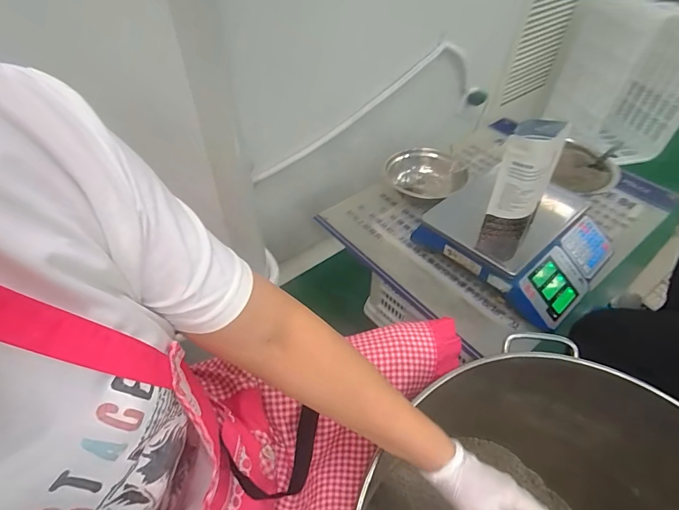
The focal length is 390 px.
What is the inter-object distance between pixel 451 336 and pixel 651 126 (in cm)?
196.8

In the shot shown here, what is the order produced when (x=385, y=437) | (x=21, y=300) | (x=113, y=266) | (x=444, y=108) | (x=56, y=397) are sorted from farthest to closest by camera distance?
(x=444, y=108)
(x=385, y=437)
(x=113, y=266)
(x=56, y=397)
(x=21, y=300)

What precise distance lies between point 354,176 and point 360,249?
0.242 m

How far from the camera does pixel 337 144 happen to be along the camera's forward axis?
108.1 cm

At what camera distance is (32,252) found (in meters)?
0.190

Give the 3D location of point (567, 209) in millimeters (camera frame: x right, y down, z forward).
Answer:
(492, -97, 835)

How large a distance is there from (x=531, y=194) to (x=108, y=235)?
64.1cm

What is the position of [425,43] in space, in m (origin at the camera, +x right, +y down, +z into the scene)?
(0.229, -0.566, 1.037)

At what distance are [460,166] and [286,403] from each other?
0.782m

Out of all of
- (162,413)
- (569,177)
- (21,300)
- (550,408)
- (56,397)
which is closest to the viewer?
(21,300)

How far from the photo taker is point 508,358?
527 millimetres

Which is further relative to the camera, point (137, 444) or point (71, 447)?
point (137, 444)

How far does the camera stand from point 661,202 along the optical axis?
1.049 metres

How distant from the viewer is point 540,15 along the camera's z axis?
142.4 cm

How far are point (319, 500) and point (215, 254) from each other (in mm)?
410

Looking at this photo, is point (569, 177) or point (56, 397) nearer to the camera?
point (56, 397)

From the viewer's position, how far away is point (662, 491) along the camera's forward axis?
56.4 cm

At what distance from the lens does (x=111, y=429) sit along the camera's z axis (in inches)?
8.90

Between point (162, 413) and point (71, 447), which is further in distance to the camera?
point (162, 413)

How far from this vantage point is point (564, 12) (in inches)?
56.05

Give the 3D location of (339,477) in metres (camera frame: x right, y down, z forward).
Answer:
(0.000, 0.309, 0.538)

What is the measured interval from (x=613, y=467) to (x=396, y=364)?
1.294 ft

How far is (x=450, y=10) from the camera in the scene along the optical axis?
1.127m
